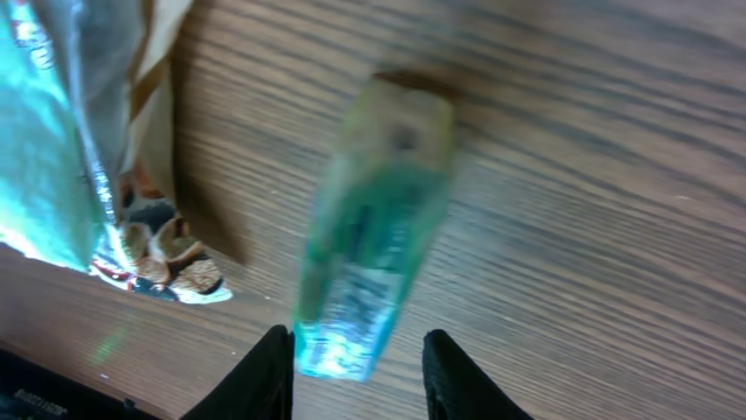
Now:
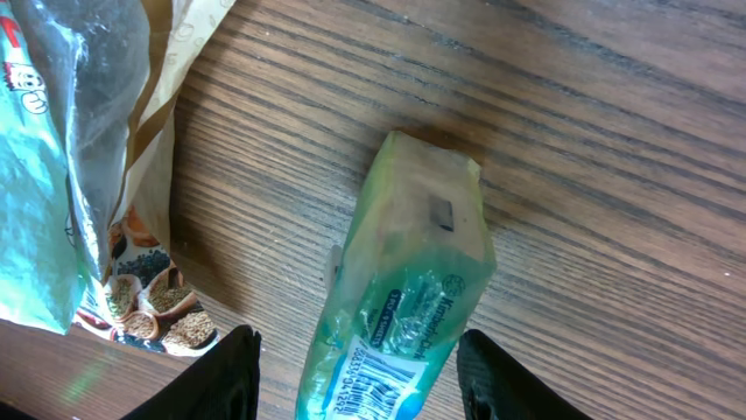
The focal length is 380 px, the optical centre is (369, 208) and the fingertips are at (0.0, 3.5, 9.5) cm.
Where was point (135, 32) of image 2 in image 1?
out of view
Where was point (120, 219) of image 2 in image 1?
[127, 171]
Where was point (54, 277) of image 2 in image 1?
[72, 219]
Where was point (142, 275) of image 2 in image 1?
[151, 224]
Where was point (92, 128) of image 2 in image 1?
[95, 81]
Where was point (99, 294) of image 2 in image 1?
[114, 238]
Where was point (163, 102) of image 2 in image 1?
[158, 57]
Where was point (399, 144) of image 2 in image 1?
[375, 87]
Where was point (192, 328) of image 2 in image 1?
[200, 274]
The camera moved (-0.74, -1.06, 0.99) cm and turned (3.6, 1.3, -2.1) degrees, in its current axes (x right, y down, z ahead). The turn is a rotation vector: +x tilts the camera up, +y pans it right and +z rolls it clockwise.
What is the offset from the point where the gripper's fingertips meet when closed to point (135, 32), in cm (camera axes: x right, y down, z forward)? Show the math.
In image 1: out of view, so can't triangulate
Estimated depth ~ 8.0 cm
Right of the camera = (x - centre x) * depth / focal length = (135 - 369) * 8.0 / 380 = -4.9 cm
Down from the camera = (y - centre y) * depth / focal length = (32 - 208) * 8.0 / 380 = -3.7 cm
From the fingertips = (right, down, depth) - fingertips = (-4.9, -3.7, 8.0) - (0.0, 3.5, 9.5) = (-4.9, -7.2, -1.5) cm
Between the fingers? no
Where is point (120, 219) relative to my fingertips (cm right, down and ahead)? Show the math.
In image 1: (127, 171)
Lens distortion: small
Without the rotation = (127, 171) rotated by (-3.6, -1.3, 2.1) degrees = (117, 186)
Shift in y = 186 - 219 = -33 px
Pixels from centre = 186 - 208 = -22 px
Depth = (focal length * move down - pixels from centre * move ahead) / shift = (380 * (-1.06) - (-22) * 0.99) / (-33) = (-402.8 - (-21.78)) / (-33) = -381.02 / (-33) = 11.5 cm
Right of the camera = (x - centre x) * depth / focal length = (120 - 369) * 11.5 / 380 = -7.5 cm
Down from the camera = (y - centre y) * depth / focal length = (219 - 208) * 11.5 / 380 = 0.3 cm
From the fingertips = (right, down, depth) - fingertips = (-7.5, 0.3, 11.5) - (0.0, 3.5, 9.5) = (-7.5, -3.2, 2.0) cm
Between the fingers? no
